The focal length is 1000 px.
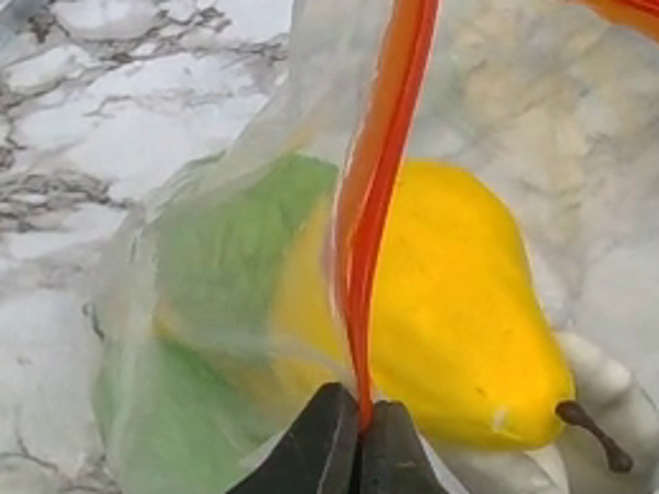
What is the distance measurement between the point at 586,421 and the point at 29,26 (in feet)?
0.92

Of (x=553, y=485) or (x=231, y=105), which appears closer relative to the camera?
(x=553, y=485)

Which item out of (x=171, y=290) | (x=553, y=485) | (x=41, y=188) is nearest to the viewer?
(x=553, y=485)

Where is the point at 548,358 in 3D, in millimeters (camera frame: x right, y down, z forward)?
(51, 26, 226)

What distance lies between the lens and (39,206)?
383mm

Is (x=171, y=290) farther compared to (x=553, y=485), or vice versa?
(x=171, y=290)

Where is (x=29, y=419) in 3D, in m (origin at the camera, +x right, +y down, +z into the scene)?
(-0.107, 0.062, 0.358)

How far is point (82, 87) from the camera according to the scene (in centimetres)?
40.1

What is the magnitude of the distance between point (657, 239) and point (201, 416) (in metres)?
0.24

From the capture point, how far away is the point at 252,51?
418mm

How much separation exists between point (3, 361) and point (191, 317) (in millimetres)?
123

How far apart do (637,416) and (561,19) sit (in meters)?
0.24

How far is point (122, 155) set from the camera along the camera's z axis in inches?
15.55

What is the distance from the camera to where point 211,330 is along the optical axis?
26.5cm

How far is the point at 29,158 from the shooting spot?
1.274 feet

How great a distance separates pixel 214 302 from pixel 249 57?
0.586ft

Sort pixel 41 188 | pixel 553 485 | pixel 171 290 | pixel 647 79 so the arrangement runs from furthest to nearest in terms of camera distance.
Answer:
pixel 647 79
pixel 41 188
pixel 171 290
pixel 553 485

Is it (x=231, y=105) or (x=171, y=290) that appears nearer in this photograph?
(x=171, y=290)

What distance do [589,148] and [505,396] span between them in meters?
0.24

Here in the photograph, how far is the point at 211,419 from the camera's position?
0.890 ft

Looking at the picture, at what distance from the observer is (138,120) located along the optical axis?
0.40 meters

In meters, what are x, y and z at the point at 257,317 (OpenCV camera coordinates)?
(-0.018, 0.018, 0.250)

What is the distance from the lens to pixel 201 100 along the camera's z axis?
0.41m
